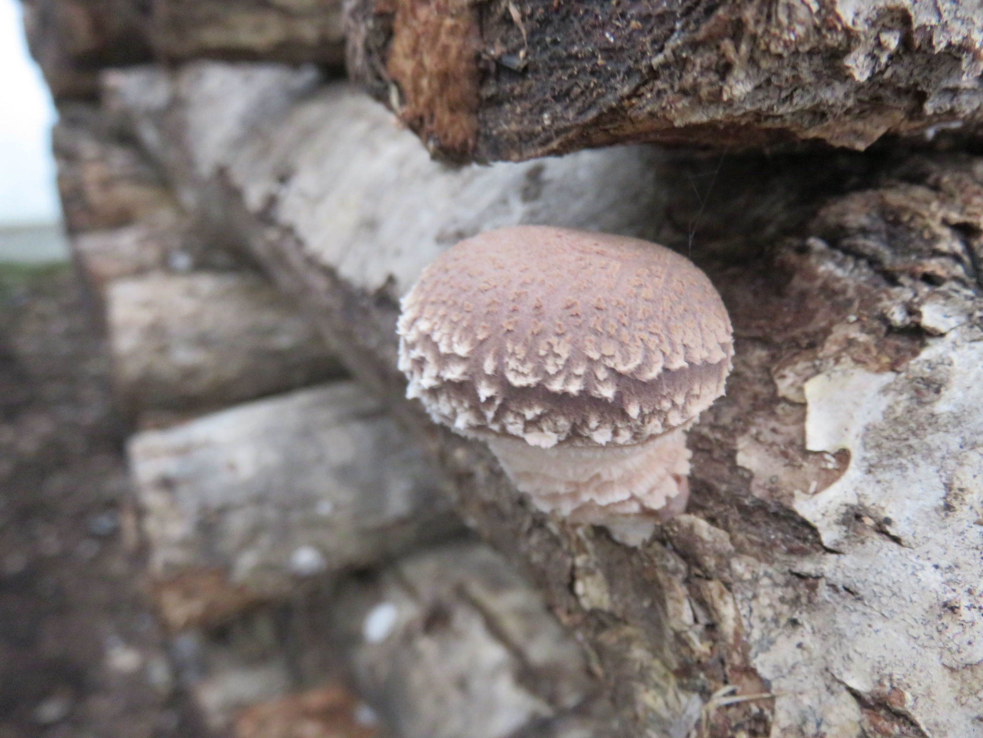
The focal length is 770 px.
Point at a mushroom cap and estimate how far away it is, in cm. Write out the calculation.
Pixel: (563, 338)
Edges: (398, 332), (731, 343)
Span in the image = √((731 − 398)² + (343 − 332)²) = 333 px
True span ≈ 4.8 cm
Depth = focal length × true span / span in the image = 770 × 4.8 / 333 = 11.1 cm
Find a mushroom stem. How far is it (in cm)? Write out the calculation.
Pixel: (604, 481)
Edges: (503, 467), (688, 489)
Span in the image = √((688 − 503)² + (489 − 467)²) = 186 px
True span ≈ 3.2 cm
Depth = focal length × true span / span in the image = 770 × 3.2 / 186 = 13.2 cm
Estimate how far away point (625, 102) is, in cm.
11.3
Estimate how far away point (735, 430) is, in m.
0.139
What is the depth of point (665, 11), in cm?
10.4
